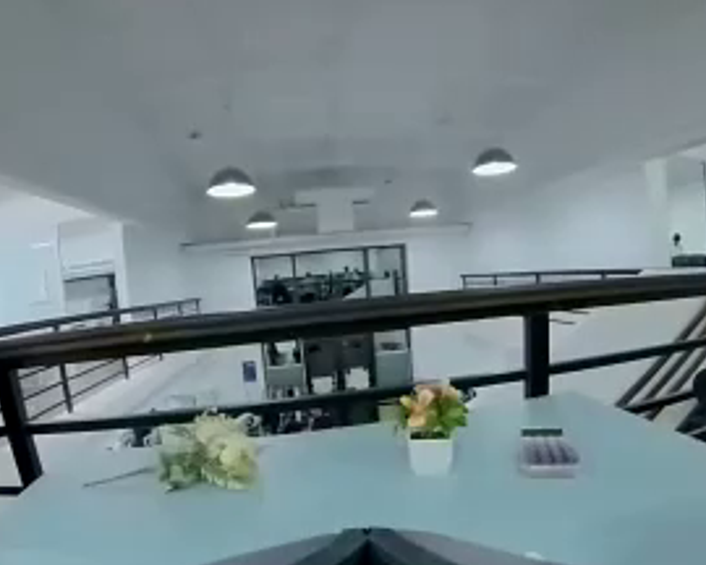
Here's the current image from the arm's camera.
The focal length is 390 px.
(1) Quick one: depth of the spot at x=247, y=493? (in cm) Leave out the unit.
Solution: 53.8
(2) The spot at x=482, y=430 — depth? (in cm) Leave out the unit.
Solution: 71.3
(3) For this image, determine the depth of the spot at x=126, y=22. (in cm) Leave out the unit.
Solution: 272.5
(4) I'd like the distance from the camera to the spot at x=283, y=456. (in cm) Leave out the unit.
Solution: 66.9
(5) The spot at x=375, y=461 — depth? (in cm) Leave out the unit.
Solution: 62.1
